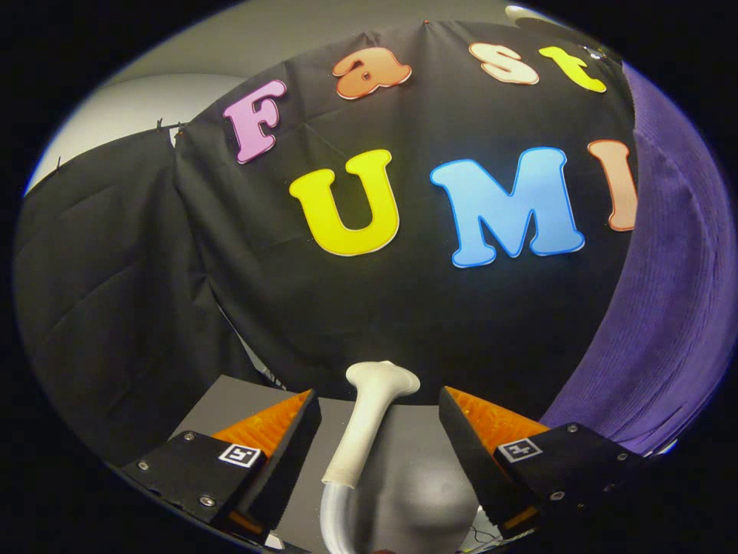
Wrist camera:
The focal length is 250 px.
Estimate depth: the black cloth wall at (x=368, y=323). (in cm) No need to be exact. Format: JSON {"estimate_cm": 75}
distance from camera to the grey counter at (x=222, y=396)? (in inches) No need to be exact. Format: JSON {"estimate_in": 15}
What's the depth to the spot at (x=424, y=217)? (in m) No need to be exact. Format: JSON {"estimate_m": 0.60}
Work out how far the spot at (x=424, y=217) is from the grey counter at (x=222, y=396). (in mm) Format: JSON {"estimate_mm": 653}
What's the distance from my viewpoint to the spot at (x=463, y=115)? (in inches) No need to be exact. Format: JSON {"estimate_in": 18}
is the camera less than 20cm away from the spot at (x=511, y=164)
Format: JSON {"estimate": false}
